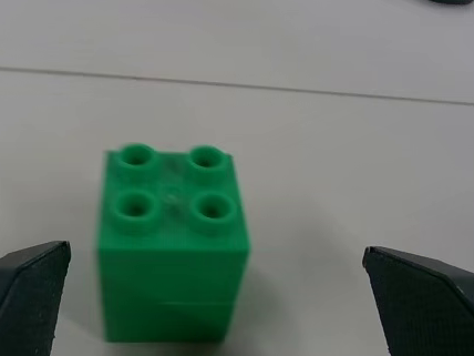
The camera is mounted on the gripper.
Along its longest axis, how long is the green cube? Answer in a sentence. It measures roughly 2.0 inches.
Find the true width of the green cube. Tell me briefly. Just about 1.3 inches.
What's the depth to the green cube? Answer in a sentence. The depth is 3.8 inches.
